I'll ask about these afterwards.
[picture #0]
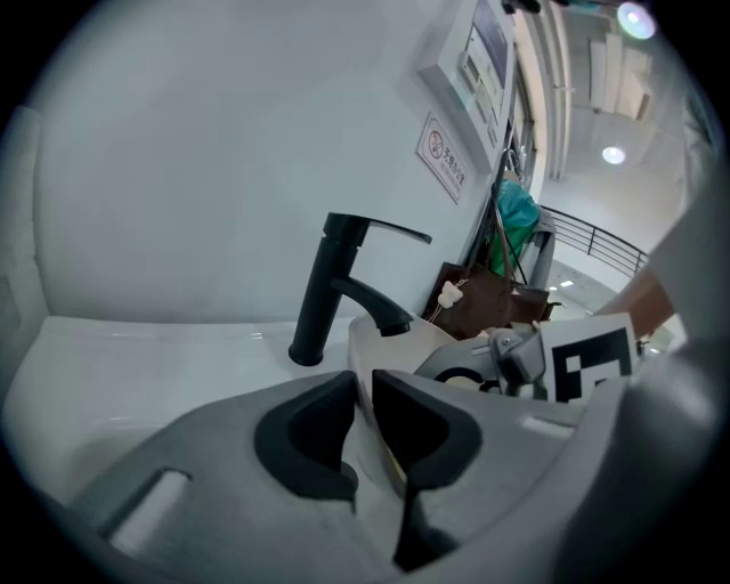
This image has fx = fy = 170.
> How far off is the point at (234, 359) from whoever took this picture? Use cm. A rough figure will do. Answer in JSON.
{"answer_cm": 16}
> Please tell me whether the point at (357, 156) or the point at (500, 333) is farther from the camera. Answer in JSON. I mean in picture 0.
{"answer": "point at (357, 156)"}
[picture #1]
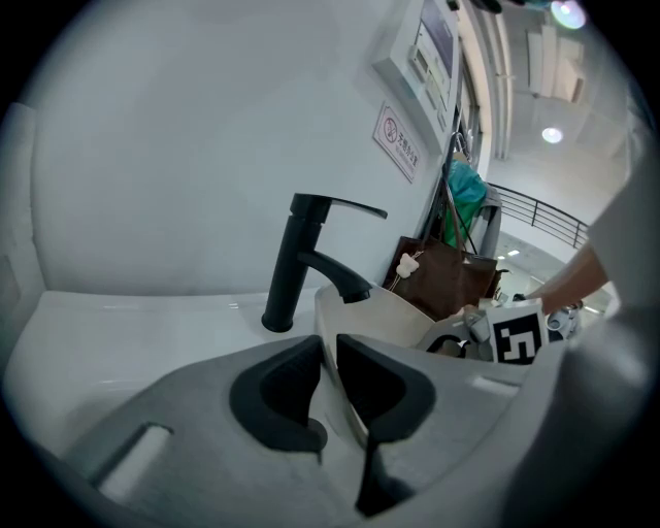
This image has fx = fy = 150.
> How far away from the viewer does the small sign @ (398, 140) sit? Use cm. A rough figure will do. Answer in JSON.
{"answer_cm": 34}
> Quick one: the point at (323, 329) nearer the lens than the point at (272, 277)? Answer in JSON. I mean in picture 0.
{"answer": true}
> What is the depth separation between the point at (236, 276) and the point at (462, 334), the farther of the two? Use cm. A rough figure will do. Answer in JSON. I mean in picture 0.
{"answer_cm": 26}
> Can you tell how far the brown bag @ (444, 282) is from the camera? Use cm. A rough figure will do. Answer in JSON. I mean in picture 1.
{"answer_cm": 41}
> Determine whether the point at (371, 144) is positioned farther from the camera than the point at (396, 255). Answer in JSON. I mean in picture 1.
{"answer": false}
